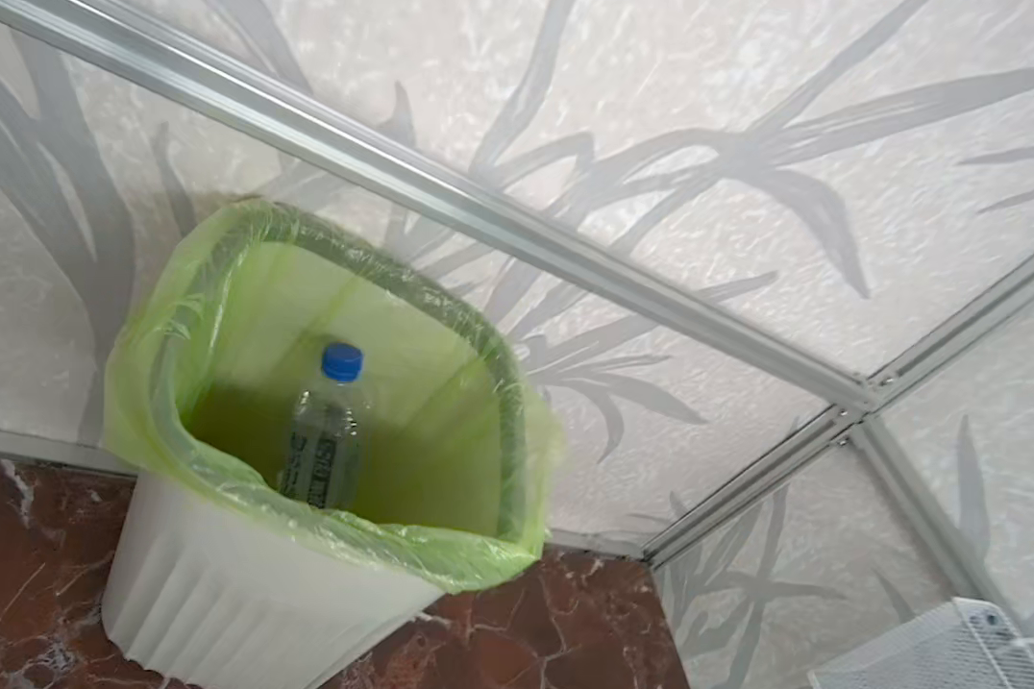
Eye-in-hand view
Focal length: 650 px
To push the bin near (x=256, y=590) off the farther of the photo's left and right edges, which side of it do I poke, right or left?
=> left
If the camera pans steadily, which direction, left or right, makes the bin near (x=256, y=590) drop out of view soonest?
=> right
